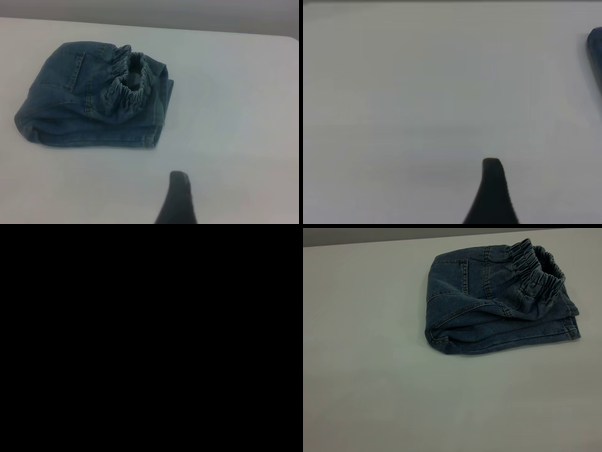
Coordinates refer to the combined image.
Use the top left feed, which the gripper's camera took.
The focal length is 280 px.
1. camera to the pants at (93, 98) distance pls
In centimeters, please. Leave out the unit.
52
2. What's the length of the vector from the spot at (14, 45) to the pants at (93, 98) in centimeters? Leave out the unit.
32
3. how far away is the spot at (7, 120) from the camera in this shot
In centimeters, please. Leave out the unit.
54
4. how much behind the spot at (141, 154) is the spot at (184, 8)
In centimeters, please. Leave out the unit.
30
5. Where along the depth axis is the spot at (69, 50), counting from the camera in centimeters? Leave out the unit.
61
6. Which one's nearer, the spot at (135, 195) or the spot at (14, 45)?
spot at (135, 195)
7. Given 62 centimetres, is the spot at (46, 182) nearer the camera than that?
Yep.
